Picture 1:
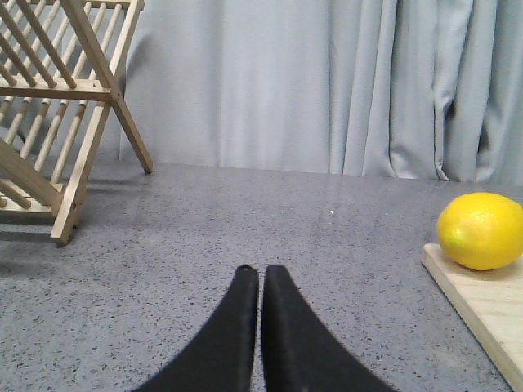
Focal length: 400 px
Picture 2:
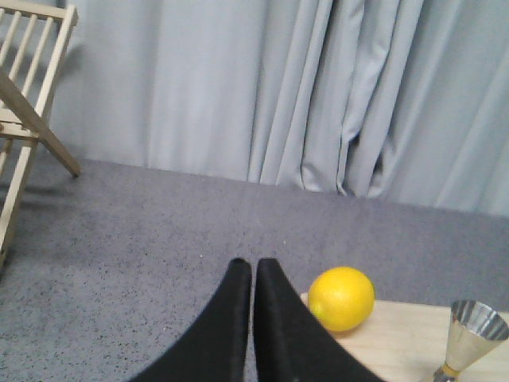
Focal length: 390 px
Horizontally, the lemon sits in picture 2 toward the right.
